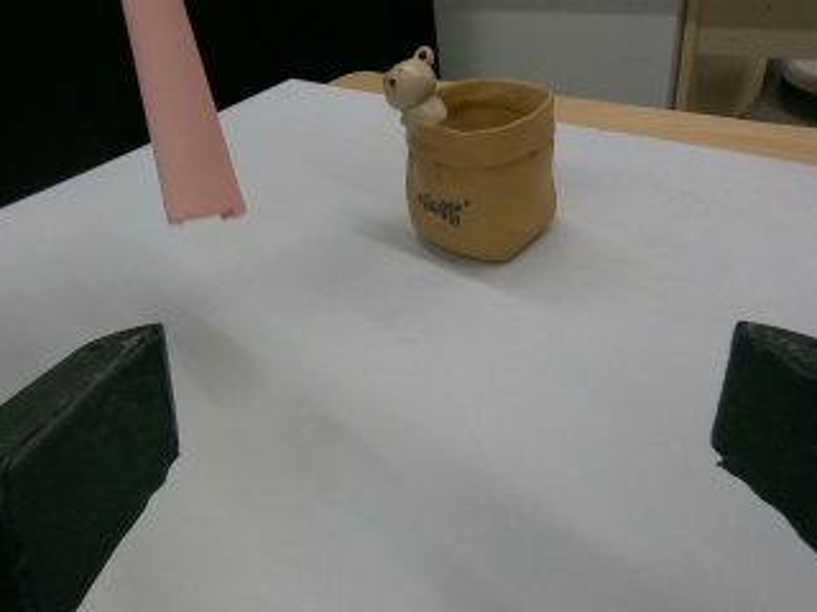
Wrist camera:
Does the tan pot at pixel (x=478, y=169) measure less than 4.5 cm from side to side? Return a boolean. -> false
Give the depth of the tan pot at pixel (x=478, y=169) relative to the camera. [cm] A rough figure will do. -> It's roughly 27 cm from the lens.
